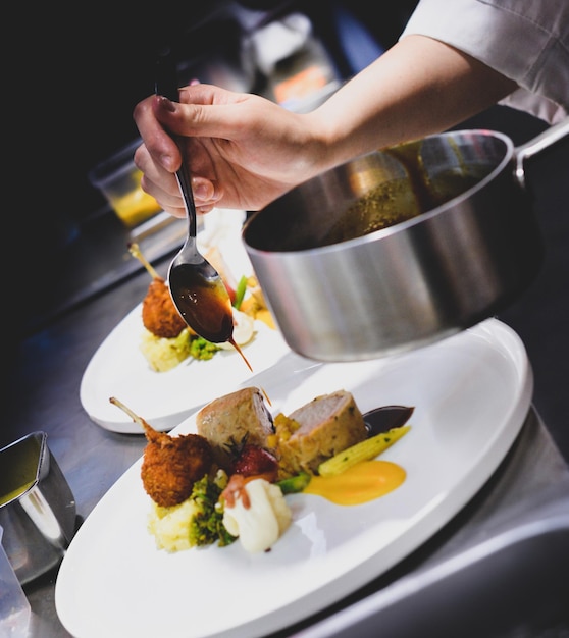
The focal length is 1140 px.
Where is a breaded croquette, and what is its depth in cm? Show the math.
Pixel: (170, 462)
Endpoints: (113, 396), (191, 492)
Apparent span = sqrt((191 - 113)^2 + (492 - 396)^2) = 124 px
Actual span ≈ 7.5 cm
Depth = focal length * actual span / apparent span = 1140 * 7.5 / 124 = 69.0 cm
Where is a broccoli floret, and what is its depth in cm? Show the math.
Pixel: (209, 513)
Endpoints: (208, 476), (209, 544)
Apparent span = sqrt((209 - 208)^2 + (544 - 476)^2) = 68 px
Actual span ≈ 4.0 cm
Depth = focal length * actual span / apparent span = 1140 * 4.0 / 68 = 67.1 cm
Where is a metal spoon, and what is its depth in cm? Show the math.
Pixel: (190, 262)
Endpoints: (161, 56), (212, 341)
Apparent span = sqrt((212 - 161)^2 + (341 - 56)^2) = 290 px
Actual span ≈ 19.0 cm
Depth = focal length * actual span / apparent span = 1140 * 19.0 / 290 = 74.7 cm
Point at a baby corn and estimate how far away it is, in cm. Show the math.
Pixel: (361, 452)
Endpoints: (318, 473), (410, 427)
Apparent span = sqrt((410 - 318)^2 + (473 - 427)^2) = 103 px
Actual span ≈ 5.9 cm
Depth = focal length * actual span / apparent span = 1140 * 5.9 / 103 = 65.3 cm
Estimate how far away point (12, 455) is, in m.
0.803
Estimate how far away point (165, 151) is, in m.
0.749
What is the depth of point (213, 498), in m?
0.670
